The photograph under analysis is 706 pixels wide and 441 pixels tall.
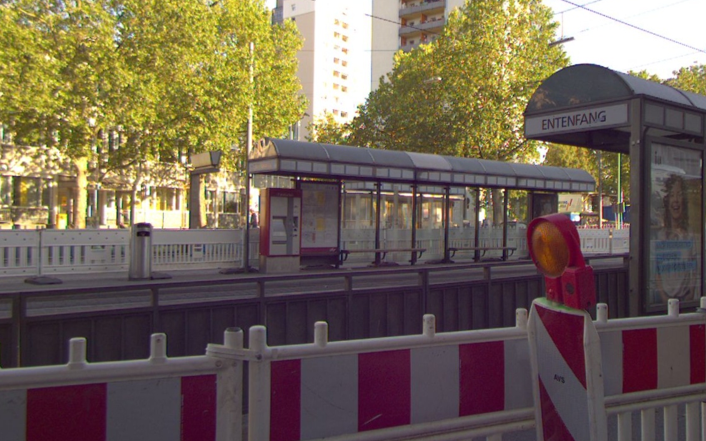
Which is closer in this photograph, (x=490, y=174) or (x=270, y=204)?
(x=270, y=204)

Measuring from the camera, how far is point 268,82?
128 ft

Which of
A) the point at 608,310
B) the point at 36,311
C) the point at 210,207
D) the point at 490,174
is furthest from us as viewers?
the point at 210,207

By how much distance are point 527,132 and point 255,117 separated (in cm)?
3464

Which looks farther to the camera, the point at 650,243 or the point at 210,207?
the point at 210,207

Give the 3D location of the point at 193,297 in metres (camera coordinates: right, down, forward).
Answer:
(-2.81, 1.29, 11.01)

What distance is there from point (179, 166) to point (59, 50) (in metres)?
17.5

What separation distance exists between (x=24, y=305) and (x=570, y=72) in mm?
8697

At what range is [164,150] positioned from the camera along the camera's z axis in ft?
137

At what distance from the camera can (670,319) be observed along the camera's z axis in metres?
6.99

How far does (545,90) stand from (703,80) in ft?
231

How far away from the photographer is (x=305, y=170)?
1528 cm

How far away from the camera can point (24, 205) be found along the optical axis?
132 ft

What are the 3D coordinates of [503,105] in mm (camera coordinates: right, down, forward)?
(11092, -8168, 44695)

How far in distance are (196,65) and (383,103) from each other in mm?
20179

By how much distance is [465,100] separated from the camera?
42.2 metres

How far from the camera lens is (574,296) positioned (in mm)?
6034

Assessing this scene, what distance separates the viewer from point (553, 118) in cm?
742

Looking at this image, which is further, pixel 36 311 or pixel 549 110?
pixel 36 311

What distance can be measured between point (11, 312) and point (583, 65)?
8584 mm

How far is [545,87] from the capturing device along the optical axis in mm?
7490

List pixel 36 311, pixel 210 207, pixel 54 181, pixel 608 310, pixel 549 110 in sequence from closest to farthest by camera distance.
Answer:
pixel 608 310, pixel 549 110, pixel 36 311, pixel 54 181, pixel 210 207

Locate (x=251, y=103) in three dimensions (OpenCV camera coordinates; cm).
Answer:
(-649, -724, 3962)
